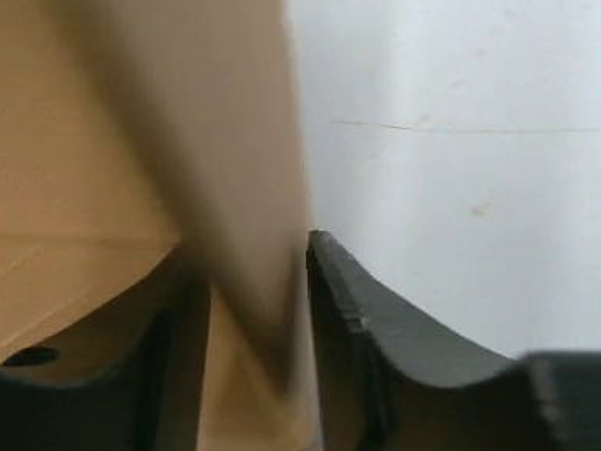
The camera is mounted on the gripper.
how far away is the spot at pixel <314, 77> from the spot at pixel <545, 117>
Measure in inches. That's roughly 3.3 in.
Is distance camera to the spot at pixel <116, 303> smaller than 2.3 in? nope
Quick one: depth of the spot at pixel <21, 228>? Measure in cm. The camera is 21.3 cm from the spot at pixel <21, 228>.
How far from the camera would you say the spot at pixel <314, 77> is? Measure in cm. Close to 22.8 cm.
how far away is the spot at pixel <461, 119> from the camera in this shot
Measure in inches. Around 8.6 in.
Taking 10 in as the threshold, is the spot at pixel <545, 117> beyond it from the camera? nope
